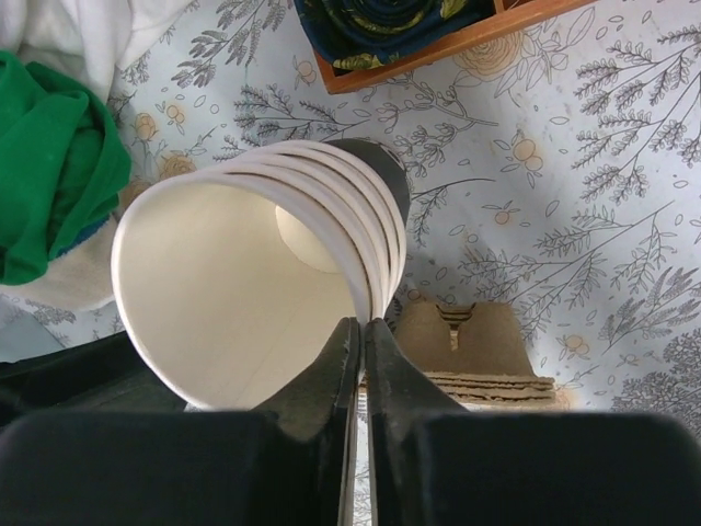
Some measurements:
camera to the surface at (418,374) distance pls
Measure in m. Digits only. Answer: 0.097
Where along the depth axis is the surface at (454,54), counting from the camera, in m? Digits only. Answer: 0.259
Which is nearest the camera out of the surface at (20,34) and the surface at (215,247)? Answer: surface at (215,247)
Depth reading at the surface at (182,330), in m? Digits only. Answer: 0.179
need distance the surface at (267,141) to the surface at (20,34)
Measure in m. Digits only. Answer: 0.164
